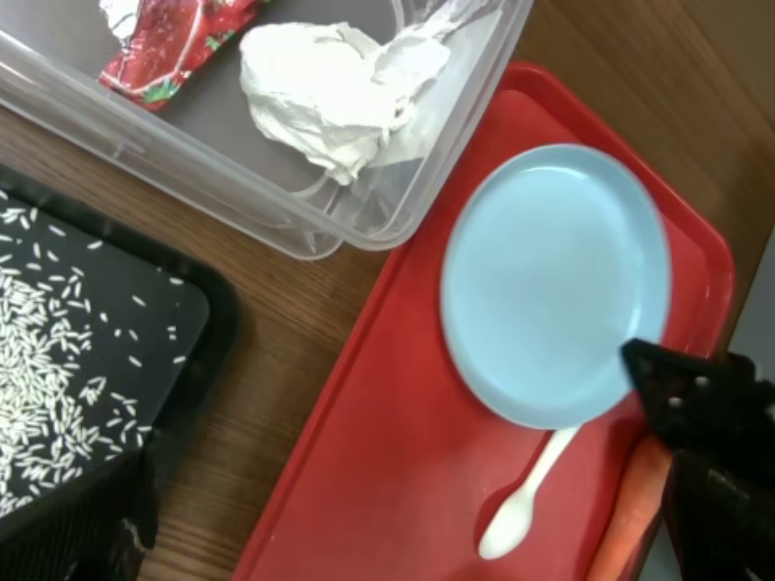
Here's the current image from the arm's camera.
The white tissue seen at 333,86, left of the hand or right of it?

left

The red wrapper, left of the hand or right of it?

left

how far do I still have to push forward to be even with the white tissue seen at 333,86
Use mm.

191mm

From where this photo was taken, how far away is the red wrapper in mm?

245mm

